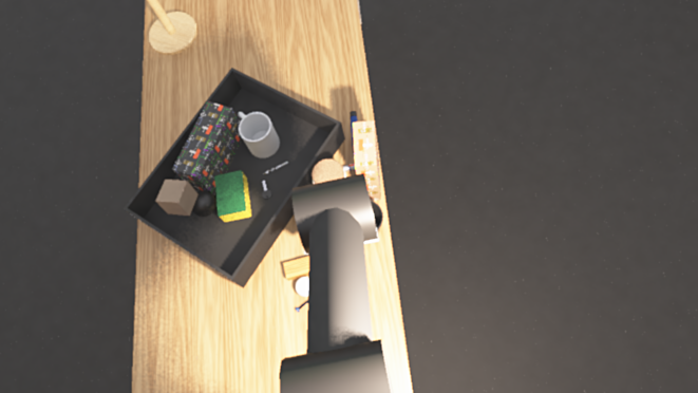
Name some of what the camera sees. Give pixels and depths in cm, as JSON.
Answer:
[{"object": "box", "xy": [368, 156], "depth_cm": 98.8}, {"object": "sponge", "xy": [232, 195], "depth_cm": 113.7}, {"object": "block", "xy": [297, 268], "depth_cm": 108.0}]

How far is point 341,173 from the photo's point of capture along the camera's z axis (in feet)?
3.475

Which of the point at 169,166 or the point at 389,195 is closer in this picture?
the point at 169,166

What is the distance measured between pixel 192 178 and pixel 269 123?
20.1 centimetres

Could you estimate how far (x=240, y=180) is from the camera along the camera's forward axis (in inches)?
45.25

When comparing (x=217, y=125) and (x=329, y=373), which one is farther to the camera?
(x=217, y=125)

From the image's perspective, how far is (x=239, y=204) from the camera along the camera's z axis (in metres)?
1.128

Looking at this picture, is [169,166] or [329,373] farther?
[169,166]

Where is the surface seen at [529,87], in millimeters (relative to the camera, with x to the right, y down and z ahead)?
(700, -424, 2117)

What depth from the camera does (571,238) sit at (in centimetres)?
187.7

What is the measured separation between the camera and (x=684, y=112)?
200.8 centimetres

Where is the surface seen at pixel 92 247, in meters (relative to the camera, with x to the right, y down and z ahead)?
(-1.015, 0.203, 2.064)

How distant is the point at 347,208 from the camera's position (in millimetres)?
669

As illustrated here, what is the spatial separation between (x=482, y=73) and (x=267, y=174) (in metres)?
1.282

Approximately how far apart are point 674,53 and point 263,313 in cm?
191.6

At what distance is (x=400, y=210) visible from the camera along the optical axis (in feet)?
6.507

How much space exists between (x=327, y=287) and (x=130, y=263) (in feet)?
5.513

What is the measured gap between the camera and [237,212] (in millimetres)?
1126
